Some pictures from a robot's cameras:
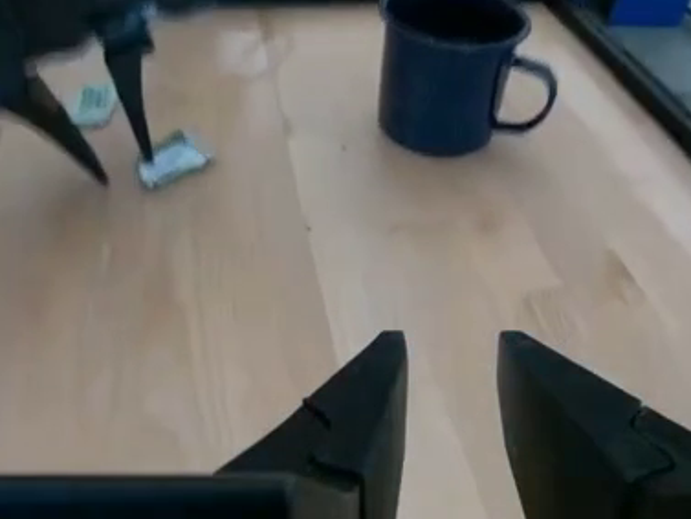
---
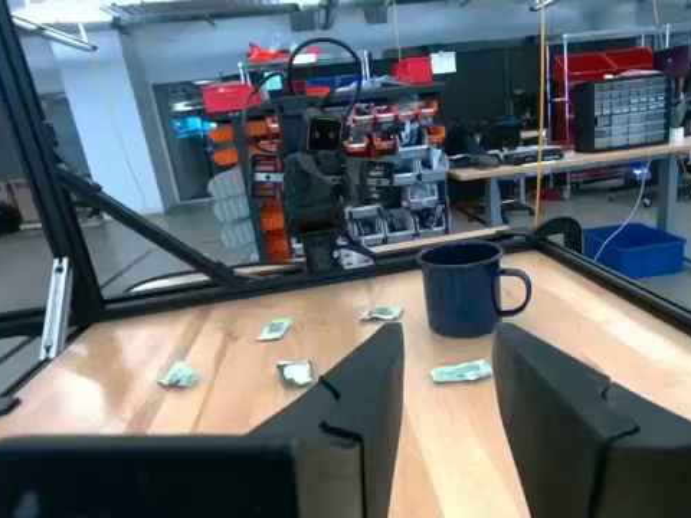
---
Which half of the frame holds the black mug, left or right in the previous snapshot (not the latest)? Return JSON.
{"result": "right"}
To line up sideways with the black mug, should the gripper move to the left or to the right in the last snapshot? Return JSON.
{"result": "right"}
